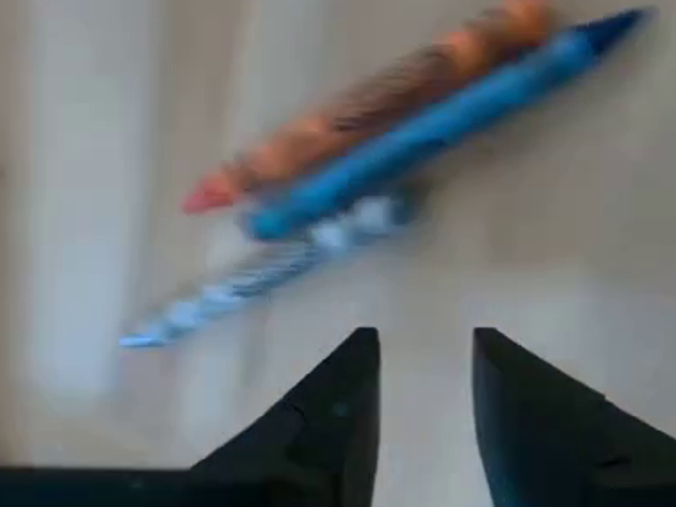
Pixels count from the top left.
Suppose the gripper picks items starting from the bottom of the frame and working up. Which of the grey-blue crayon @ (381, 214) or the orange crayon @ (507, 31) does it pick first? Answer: the grey-blue crayon
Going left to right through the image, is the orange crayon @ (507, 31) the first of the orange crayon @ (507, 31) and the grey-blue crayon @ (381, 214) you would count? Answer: no
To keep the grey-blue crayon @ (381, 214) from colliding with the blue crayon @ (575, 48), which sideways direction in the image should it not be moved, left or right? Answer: right
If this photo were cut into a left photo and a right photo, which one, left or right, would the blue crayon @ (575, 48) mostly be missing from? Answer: left
